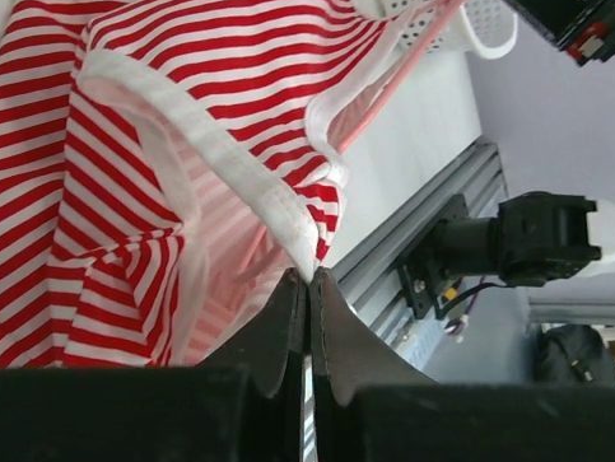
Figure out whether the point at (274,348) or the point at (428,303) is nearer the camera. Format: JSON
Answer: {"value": "point at (274,348)"}
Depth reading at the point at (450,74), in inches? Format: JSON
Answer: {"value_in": 25.9}
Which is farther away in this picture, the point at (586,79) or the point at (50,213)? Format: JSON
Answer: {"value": "point at (586,79)"}
